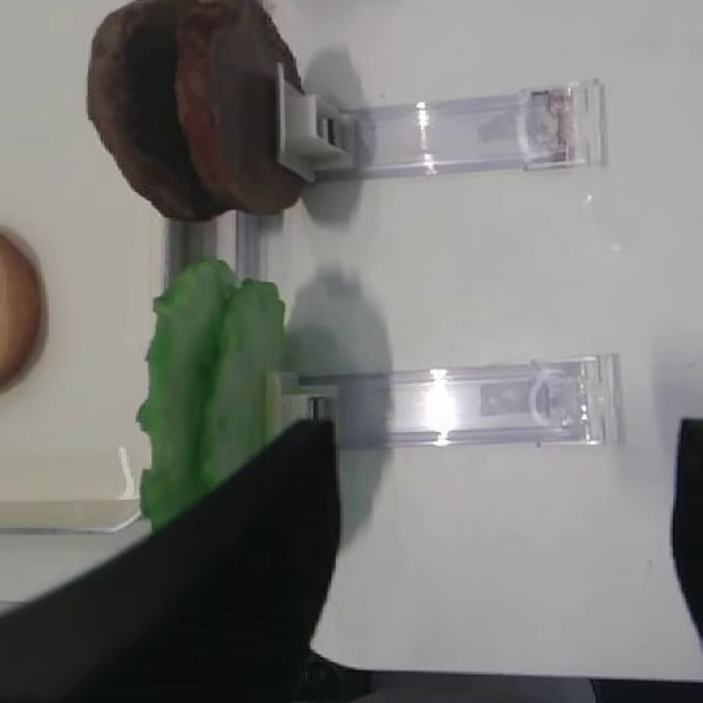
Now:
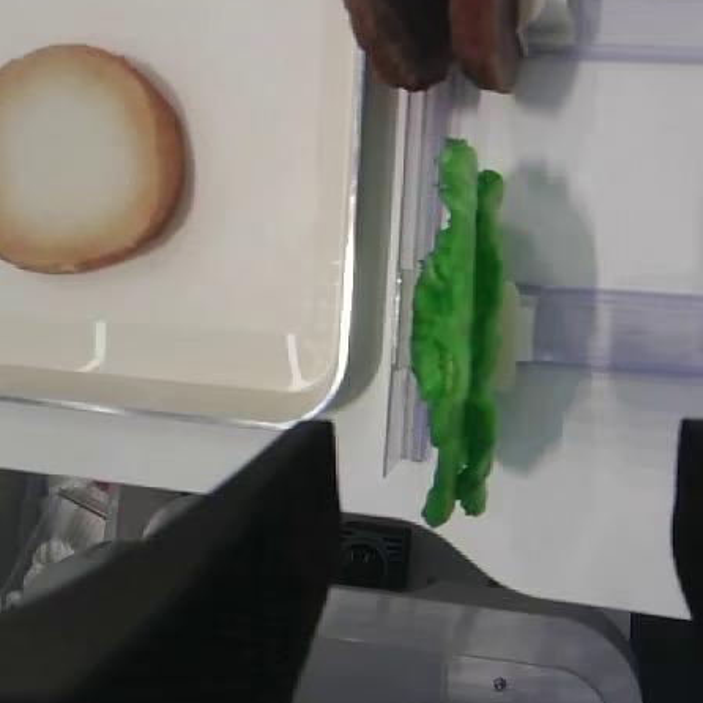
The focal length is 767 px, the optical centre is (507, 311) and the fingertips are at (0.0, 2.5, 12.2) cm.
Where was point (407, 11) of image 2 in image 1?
[170, 159]
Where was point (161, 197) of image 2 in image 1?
[12, 339]
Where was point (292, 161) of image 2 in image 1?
[125, 293]
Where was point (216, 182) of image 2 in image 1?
[63, 322]
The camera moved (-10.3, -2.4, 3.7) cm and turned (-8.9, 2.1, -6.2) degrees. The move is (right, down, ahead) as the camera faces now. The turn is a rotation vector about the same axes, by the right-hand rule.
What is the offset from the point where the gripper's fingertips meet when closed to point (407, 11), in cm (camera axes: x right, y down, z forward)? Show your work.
In image 1: (170, 159)
Lens distortion: small
With the camera's turn undone = (170, 159) rotated by (8.9, -2.1, 6.2) degrees = (145, -14)
Parallax in x = 145 − 407 = -262 px
Pixels from centre = 145 − 507 = -362 px
Depth = (focal length × move right − pixels from centre × move ahead) ÷ parallax = (767 × (-10.3) − (-362) × 3.7) ÷ (-262) = (-7900.1 − (-1339.4)) ÷ (-262) = -6560.7 ÷ (-262) = 25.0 cm
Right of the camera = (x − centre x) × depth ÷ focal length = (407 − 507) × 25.0 ÷ 767 = -3.3 cm
Down from the camera = (y − centre y) × depth ÷ focal length = (11 − 311) × 25.0 ÷ 767 = -9.8 cm
From the fingertips = (right, down, depth) − fingertips = (-3.3, -9.8, 25.0) − (0.0, 2.5, 12.2) = (-3.3, -12.3, 12.8) cm
Between the fingers? no
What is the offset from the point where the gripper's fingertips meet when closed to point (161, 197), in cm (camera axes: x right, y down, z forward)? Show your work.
In image 1: (12, 339)
Lens distortion: small
With the camera's turn undone = (12, 339) rotated by (8.9, -2.1, 6.2) degrees = (-29, 161)
Parallax in x = -29 − 161 = -190 px
Pixels from centre = -29 − 507 = -536 px
Depth = (focal length × move right − pixels from centre × move ahead) ÷ parallax = (767 × (-10.3) − (-536) × 3.7) ÷ (-190) = (-7900.1 − (-1983.2)) ÷ (-190) = -5916.9 ÷ (-190) = 31.1 cm
Right of the camera ≈ -13.9 cm
Down from the camera ≈ -4.6 cm
From the fingertips = (right, down, depth) − fingertips = (-13.9, -4.6, 31.1) − (0.0, 2.5, 12.2) = (-13.9, -7.1, 18.9) cm
Between the fingers? no
